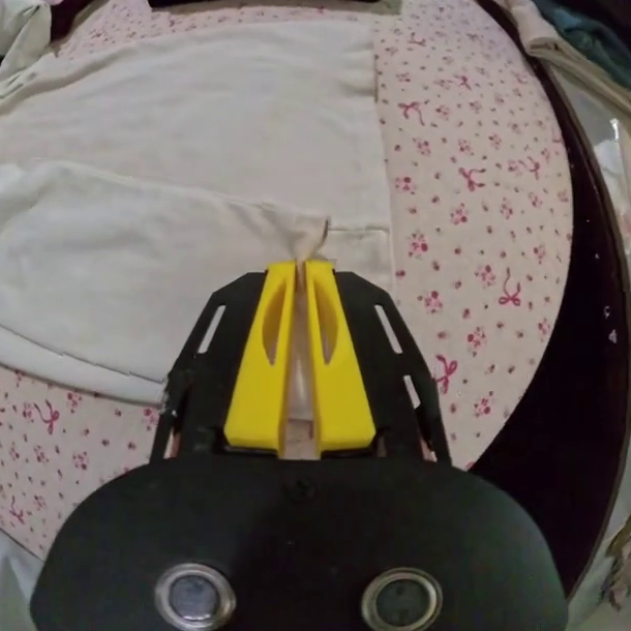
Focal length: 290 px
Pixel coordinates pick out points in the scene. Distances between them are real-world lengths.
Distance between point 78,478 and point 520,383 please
35.2 cm
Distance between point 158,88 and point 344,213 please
22.6 cm
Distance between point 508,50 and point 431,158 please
29.5 cm
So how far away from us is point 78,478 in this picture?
16.6 cm
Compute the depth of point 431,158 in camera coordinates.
20.8 cm
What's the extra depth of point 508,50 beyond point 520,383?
4.7 cm
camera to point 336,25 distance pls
19.6 cm
